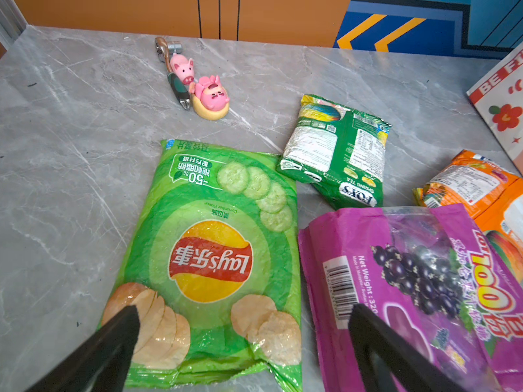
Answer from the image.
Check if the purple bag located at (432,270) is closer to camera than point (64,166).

Yes

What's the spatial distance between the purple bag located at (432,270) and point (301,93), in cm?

My estimate is 29.4 cm.

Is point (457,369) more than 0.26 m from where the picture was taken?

No

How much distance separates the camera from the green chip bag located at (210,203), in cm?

Approximately 23.5 cm.

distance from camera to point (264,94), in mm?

360 mm from the camera.

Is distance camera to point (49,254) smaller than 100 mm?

No

